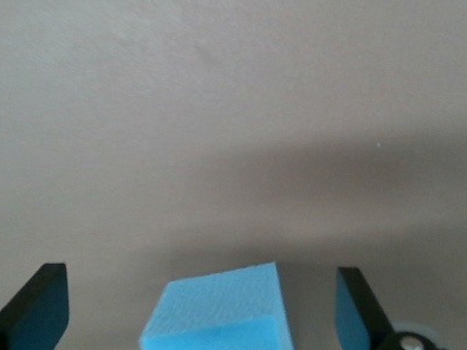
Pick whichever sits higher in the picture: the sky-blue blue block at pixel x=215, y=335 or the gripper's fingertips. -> The gripper's fingertips.
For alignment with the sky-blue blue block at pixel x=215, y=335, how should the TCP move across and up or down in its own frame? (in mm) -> Right: 3 mm; down: 32 mm.
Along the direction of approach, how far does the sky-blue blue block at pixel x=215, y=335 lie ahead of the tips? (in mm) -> 14 mm.
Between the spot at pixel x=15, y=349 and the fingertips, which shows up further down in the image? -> The spot at pixel x=15, y=349.
